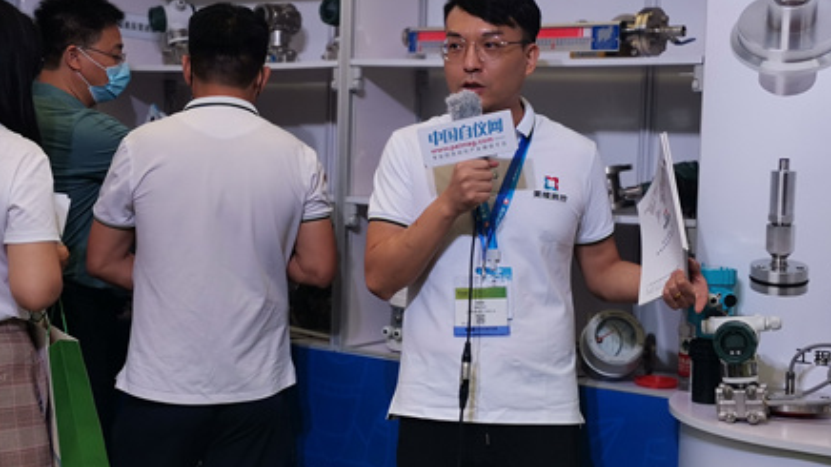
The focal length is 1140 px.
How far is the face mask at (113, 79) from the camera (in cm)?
293.0
